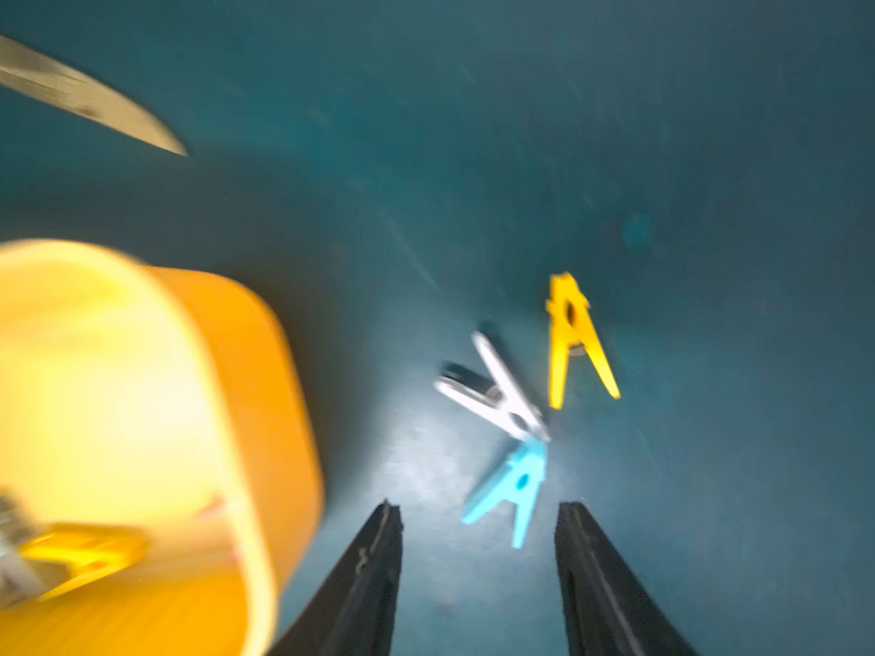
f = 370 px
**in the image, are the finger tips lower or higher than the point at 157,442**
lower

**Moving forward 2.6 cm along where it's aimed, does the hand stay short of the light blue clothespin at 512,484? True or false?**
true

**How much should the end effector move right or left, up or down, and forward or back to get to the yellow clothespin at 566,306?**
4.2 cm to the right, 1.8 cm up and 9.5 cm forward

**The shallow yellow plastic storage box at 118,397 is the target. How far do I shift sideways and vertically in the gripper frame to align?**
18.9 cm to the left and 3.2 cm down

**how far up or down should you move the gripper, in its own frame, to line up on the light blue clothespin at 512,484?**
5.6 cm down

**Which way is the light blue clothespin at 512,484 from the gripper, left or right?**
right

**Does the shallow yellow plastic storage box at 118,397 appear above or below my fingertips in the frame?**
above

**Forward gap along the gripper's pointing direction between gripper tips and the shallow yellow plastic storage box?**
about 9.4 cm

